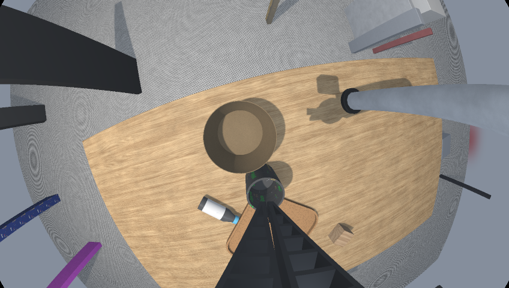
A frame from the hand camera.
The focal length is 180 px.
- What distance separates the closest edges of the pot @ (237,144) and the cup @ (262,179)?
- 0.019 m
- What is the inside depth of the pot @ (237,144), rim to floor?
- 0.111 m
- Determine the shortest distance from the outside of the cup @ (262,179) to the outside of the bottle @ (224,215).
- 0.102 m
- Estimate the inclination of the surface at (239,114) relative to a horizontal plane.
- 0°
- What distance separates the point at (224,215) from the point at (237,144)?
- 0.232 m
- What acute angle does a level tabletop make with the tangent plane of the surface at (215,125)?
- 78°
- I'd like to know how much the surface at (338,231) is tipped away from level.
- 89°
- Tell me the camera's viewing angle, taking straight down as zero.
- 11°
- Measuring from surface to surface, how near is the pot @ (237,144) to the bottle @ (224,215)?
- 0.162 m
